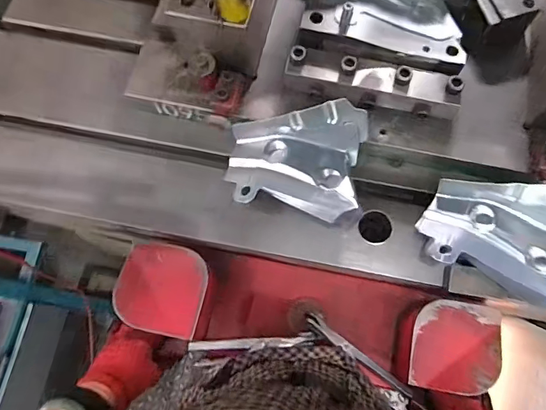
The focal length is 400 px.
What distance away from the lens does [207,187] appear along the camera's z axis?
2.156 feet

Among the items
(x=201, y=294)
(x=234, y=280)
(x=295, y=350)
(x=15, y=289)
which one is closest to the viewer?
(x=295, y=350)

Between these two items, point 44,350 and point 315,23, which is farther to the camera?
point 44,350

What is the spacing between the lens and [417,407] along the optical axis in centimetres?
50.2

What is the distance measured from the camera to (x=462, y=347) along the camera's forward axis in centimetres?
50.1

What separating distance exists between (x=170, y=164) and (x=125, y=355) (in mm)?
288

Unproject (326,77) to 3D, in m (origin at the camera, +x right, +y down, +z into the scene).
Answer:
(0.079, -0.184, 0.574)

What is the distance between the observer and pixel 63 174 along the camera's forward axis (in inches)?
26.73

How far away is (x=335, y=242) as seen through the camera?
0.595 m

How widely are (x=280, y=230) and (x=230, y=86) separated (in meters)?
0.224

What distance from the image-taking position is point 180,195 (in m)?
0.661

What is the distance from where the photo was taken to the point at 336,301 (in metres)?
0.598

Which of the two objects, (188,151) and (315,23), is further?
(188,151)

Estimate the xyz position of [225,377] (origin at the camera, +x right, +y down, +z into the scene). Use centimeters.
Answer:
(-5.5, 20.2, 47.4)

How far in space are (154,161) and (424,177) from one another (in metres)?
0.419

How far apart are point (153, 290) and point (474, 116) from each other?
524mm

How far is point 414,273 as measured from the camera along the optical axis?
1.882 feet

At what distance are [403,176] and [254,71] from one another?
28.0cm

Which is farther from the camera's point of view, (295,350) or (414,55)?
(414,55)

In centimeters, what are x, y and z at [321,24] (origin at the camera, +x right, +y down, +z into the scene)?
(7.1, -25.9, 57.2)

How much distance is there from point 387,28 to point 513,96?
226 mm

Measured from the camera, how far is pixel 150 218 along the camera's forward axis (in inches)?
26.08

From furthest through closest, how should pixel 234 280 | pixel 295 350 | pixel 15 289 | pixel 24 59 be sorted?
pixel 15 289 → pixel 24 59 → pixel 234 280 → pixel 295 350
